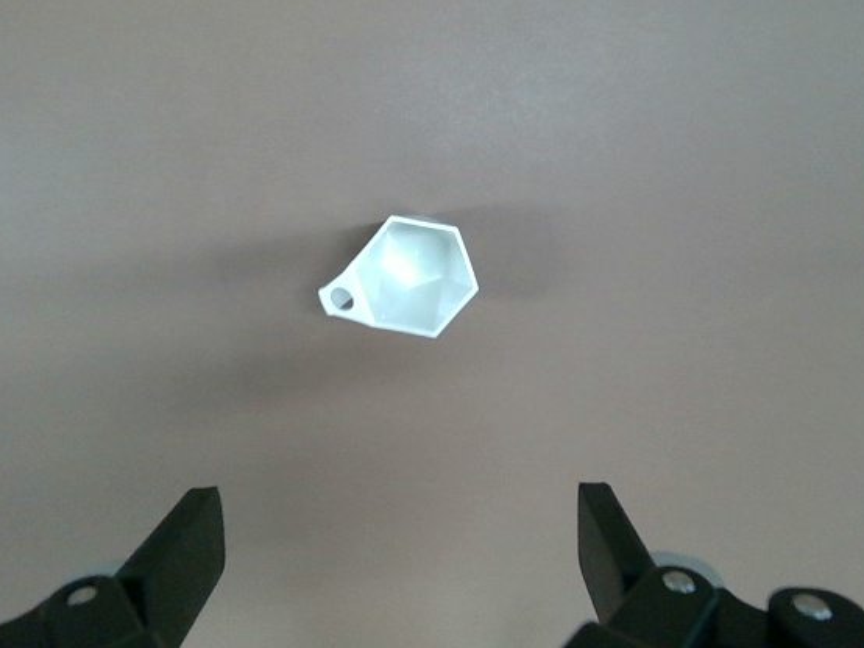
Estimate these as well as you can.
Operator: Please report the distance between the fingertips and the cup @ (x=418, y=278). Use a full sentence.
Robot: The separation between the fingertips and the cup @ (x=418, y=278) measures 32.2 cm.
